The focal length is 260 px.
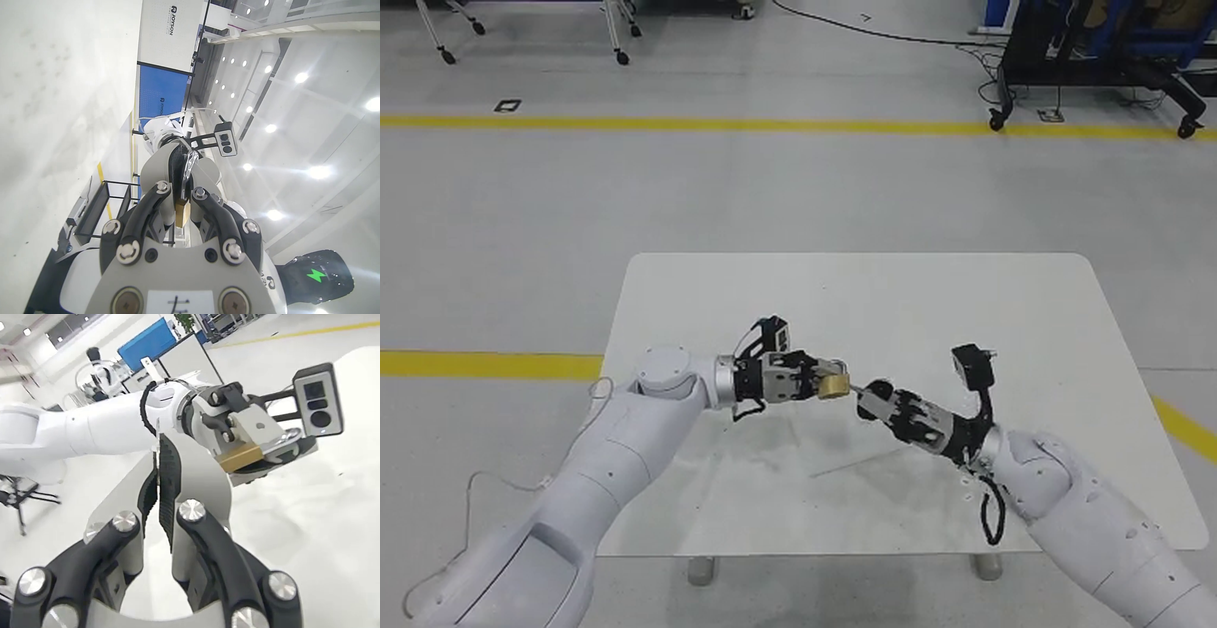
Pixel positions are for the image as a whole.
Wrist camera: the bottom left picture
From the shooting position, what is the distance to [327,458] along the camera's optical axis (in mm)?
391

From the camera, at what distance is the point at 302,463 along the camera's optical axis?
410 millimetres

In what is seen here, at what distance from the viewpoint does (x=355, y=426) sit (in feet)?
1.331

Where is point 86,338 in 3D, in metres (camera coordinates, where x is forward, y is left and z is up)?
(5.908, 2.514, 3.363)

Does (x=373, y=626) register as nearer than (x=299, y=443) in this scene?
No

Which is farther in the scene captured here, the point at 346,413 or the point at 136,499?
the point at 346,413

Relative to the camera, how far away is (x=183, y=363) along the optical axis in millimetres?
2168

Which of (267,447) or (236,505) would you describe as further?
(236,505)

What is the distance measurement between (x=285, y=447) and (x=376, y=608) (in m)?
0.168

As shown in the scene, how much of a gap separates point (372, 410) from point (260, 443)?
343 millimetres

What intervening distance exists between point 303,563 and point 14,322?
7585 mm

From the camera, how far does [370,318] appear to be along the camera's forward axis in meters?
2.730

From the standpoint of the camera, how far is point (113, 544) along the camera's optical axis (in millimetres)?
80

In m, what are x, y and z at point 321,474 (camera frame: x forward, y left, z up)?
(0.375, -0.178, -0.003)

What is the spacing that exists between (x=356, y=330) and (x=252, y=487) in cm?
313.5

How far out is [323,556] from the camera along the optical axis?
0.943ft

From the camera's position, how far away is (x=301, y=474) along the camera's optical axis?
395mm

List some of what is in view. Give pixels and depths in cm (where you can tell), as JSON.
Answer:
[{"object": "key", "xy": [158, 440]}, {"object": "padlock", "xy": [241, 455], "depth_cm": 16.3}]
